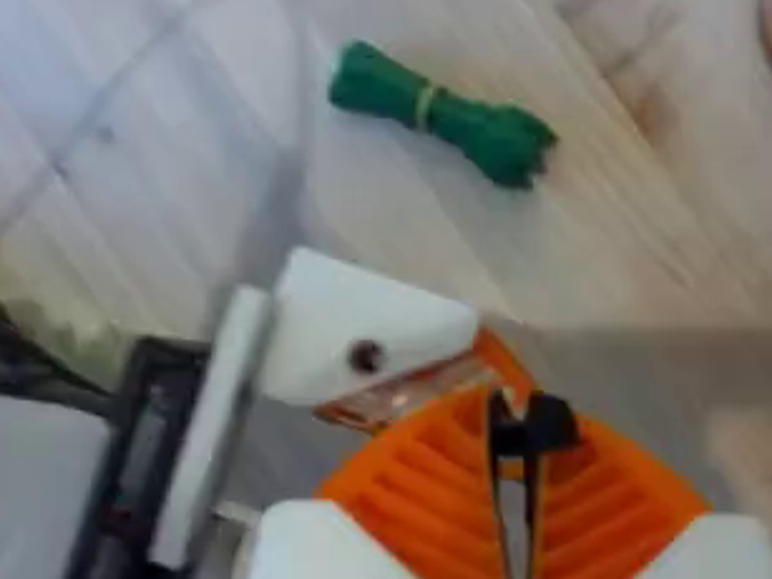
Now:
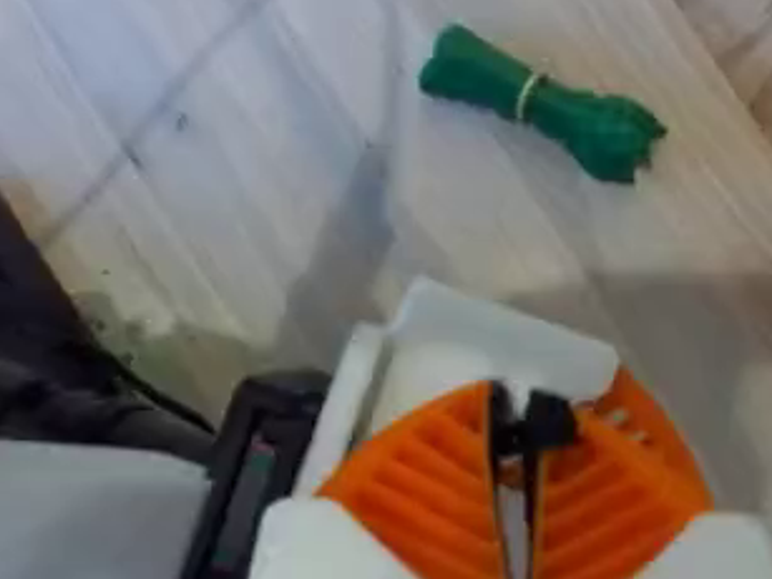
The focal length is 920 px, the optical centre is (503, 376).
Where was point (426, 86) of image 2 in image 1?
[334, 99]
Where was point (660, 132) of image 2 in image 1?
[551, 139]
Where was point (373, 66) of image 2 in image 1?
[286, 82]
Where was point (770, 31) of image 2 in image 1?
[649, 46]
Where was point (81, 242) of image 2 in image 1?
[10, 253]
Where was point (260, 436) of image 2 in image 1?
[156, 387]
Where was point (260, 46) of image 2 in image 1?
[179, 64]
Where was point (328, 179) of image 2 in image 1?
[244, 188]
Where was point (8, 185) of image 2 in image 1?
out of view
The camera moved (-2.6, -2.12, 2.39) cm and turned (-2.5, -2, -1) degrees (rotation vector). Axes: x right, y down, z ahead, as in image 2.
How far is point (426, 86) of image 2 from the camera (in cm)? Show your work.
Same point in image 1: (334, 99)
Lens distortion: small
With the camera's turn undone = (334, 99) rotated by (2.5, 2, 1) degrees = (370, 54)
Parallax in x = 370 − 426 = -56 px
Pixels from centre = 370 − 503 = -133 px
Depth = (focal length × move right − pixels from centre × move ahead) / parallax = (920 × (-2.6) − (-133) × 2.39) / (-56) = (-2392 − (-317.87)) / (-56) = -2074.13 / (-56) = 37.0 cm
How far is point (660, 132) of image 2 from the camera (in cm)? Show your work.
Same point in image 1: (551, 139)
Lens distortion: small
With the camera's turn undone = (551, 139) rotated by (2.5, 2, 1) degrees = (589, 96)
Parallax in x = 589 − 660 = -71 px
Pixels from centre = 589 − 503 = 86 px
Depth = (focal length × move right − pixels from centre × move ahead) / parallax = (920 × (-2.6) − 86 × 2.39) / (-71) = (-2392 − 205.54) / (-71) = -2597.54 / (-71) = 36.6 cm
